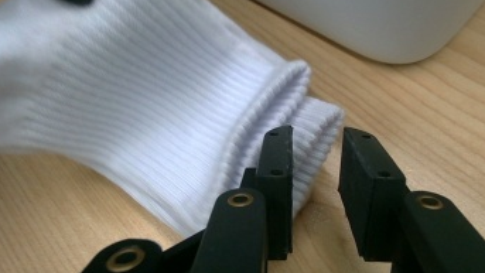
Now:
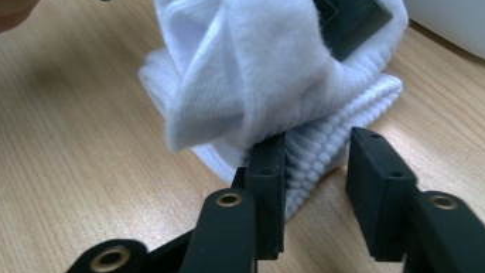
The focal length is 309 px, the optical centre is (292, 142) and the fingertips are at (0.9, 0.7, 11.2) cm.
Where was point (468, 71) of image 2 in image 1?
[362, 70]
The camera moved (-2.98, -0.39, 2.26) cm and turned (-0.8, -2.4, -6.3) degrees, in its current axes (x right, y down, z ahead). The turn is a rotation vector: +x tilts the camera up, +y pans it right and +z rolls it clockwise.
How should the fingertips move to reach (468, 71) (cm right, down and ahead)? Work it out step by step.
In image 1: (362, 70)
Lens distortion: small
With the camera's turn undone = (362, 70) rotated by (0.8, 2.4, 6.3) degrees = (384, 74)
Disparity in x = 384 - 468 = -84 px
Pixels from centre = 384 - 292 = 92 px
Depth = (focal length · move right - pixels from centre · move ahead) / disparity = (309 · (-2.98) - 92 · 2.26) / (-84) = (-920.82 - 207.92) / (-84) = -1128.74 / (-84) = 13.4 cm
Right of the camera = (x - centre x) · depth / focal length = (468 - 292) · 13.4 / 309 = 7.6 cm
Down from the camera = (y - centre y) · depth / focal length = (71 - 142) · 13.4 / 309 = -3.1 cm
From the fingertips = (right, down, depth) - fingertips = (7.6, -3.1, 13.4) - (0.9, 0.7, 11.2) = (6.7, -3.8, 2.2) cm
Between the fingers? no
